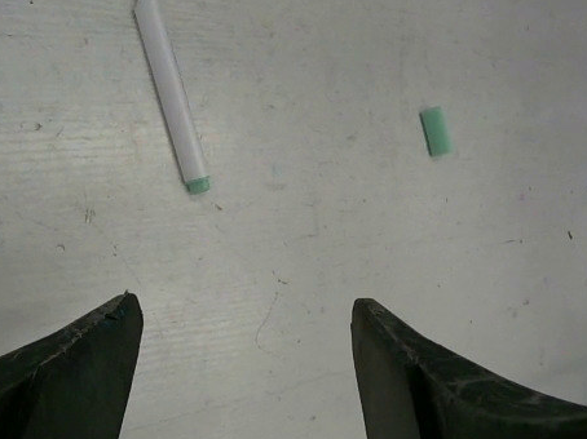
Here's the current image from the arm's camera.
Input: Tell me if the spot at (472, 85) is beyond 15 centimetres from the camera. Format: JSON
Output: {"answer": true}
Input: What's the distance from my viewpoint to the spot at (444, 134)? [cm] Roughly is fine. Format: JSON
Output: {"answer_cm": 35}
Input: Please compare the spot at (331, 341) and the spot at (201, 279) and say which is nearer to the camera. Format: JSON
Output: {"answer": "spot at (201, 279)"}
